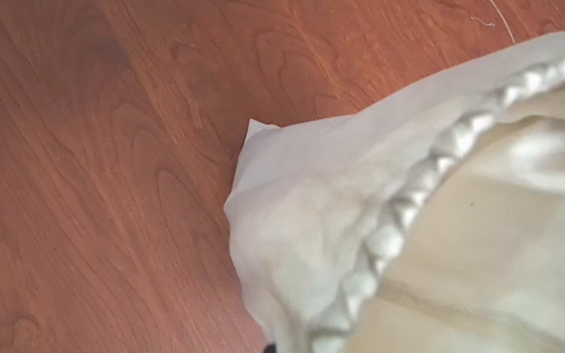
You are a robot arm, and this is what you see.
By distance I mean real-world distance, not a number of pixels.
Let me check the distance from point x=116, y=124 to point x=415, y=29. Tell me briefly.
The Euclidean distance from point x=116, y=124 to point x=415, y=29 measures 28.6 centimetres.
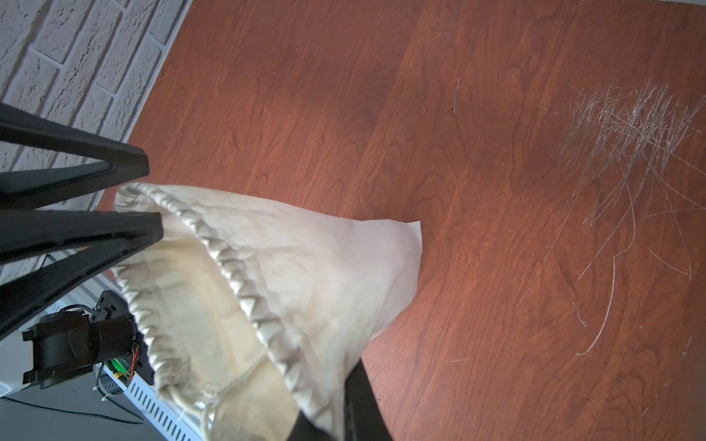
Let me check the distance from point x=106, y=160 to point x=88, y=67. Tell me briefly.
The Euclidean distance from point x=106, y=160 to point x=88, y=67 measures 60.9 centimetres.
